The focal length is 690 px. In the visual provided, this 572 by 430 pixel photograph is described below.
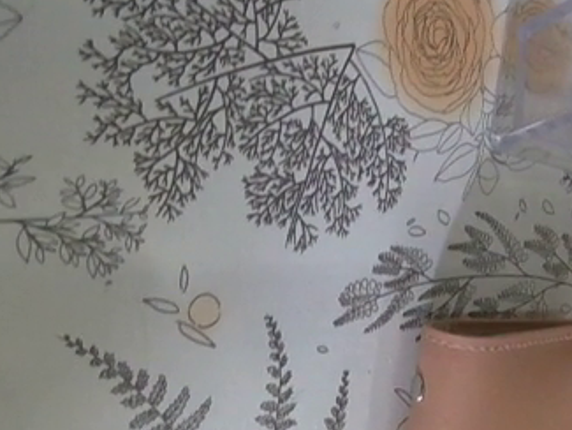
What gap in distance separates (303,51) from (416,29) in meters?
0.035

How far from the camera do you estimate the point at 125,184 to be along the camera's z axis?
0.426 feet

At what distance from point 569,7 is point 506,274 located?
0.252ft

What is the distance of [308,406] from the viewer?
16.0cm

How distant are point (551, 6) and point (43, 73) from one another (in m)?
0.146

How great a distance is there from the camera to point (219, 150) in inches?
5.53

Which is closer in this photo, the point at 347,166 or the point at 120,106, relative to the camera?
the point at 120,106

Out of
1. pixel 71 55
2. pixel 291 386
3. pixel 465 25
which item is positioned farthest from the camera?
pixel 465 25

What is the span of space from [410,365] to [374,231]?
4.0 centimetres

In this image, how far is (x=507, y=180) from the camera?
19.4 centimetres

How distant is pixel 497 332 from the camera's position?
177 mm

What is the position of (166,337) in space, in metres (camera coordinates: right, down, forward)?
(-0.024, 0.024, 0.138)

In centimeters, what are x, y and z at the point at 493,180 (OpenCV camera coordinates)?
(5.9, -1.0, 19.1)

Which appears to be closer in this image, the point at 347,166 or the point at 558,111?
the point at 347,166

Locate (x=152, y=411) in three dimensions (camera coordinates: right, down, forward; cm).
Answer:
(-2.6, 3.9, 13.8)

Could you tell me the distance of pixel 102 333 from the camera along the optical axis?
0.130m

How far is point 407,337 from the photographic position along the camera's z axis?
0.581 feet

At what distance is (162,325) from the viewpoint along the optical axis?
0.137m

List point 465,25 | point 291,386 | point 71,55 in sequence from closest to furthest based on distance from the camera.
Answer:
point 71,55 → point 291,386 → point 465,25

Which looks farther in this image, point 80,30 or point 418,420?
point 418,420

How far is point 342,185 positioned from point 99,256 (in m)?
0.058

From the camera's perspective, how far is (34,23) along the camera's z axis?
0.388 ft
